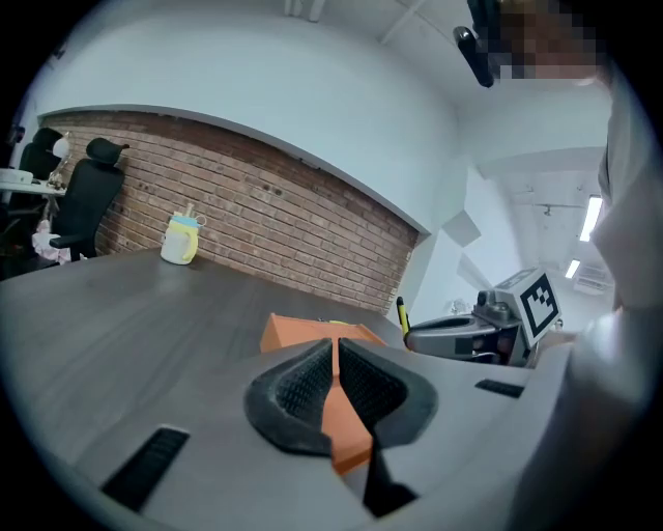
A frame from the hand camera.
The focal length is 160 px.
Operator: Depth to the point at x=348, y=296, please. Use a full sentence.
Robot: Judging by eye, the point at x=348, y=296 is 103.8 cm from the camera.
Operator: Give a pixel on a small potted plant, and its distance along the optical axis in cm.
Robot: There isn't a small potted plant in this view.
Operator: Locate any box with one point.
Robot: x=312, y=335
